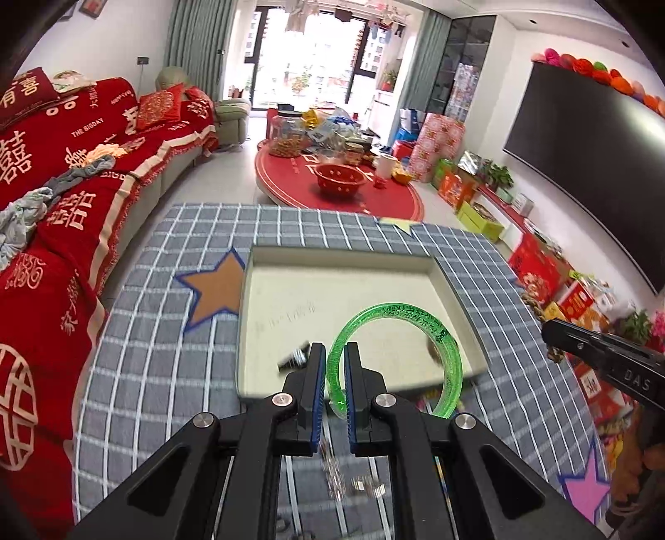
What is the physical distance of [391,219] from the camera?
536 mm

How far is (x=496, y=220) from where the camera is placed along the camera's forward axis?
1768 mm

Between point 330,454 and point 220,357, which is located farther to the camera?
point 220,357

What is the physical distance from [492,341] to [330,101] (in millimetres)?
4784

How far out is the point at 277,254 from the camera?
352 mm

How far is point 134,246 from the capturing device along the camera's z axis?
3.160 ft

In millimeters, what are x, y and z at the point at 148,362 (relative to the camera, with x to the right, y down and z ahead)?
(-208, 87, 220)

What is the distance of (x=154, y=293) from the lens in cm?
28.3

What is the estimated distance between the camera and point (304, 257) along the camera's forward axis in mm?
362

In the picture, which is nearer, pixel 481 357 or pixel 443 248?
pixel 481 357

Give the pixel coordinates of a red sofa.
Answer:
[62, 208]

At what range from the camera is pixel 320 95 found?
3616 mm

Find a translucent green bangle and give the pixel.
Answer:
[449, 357]

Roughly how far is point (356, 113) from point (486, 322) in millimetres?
1692

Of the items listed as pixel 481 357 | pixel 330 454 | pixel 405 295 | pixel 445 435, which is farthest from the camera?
pixel 405 295

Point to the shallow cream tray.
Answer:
[249, 291]

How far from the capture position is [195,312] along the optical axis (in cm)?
28.1

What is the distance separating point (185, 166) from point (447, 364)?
1.995 meters

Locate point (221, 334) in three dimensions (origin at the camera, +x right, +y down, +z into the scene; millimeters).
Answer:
(-130, 57, 270)

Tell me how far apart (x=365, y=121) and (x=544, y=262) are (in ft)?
13.097
